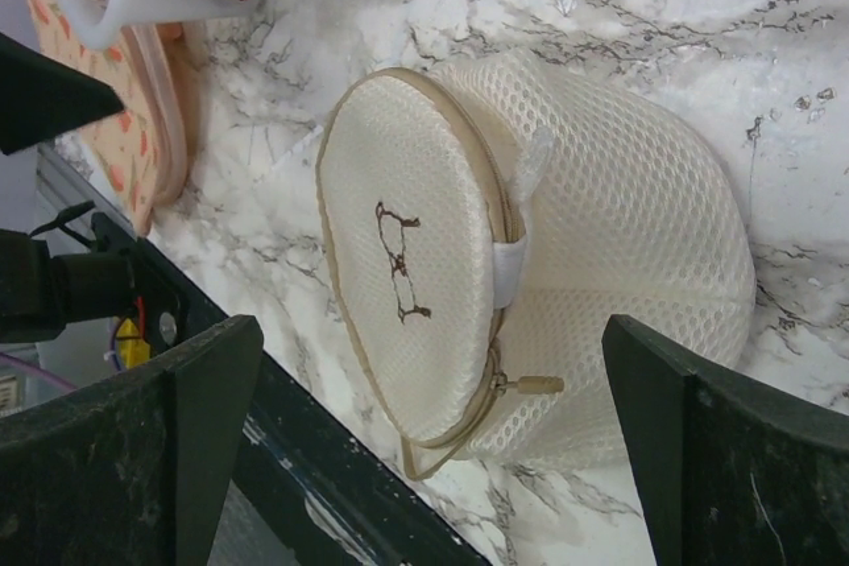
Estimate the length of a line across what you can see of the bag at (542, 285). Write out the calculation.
Physical size ~ 17.5 cm
Edges: (510, 53), (568, 469)
Size in the image = sqrt((568 - 510)**2 + (469 - 53)**2) = 420 px
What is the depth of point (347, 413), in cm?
36.9
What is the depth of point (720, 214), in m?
0.211
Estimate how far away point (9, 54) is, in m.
0.241
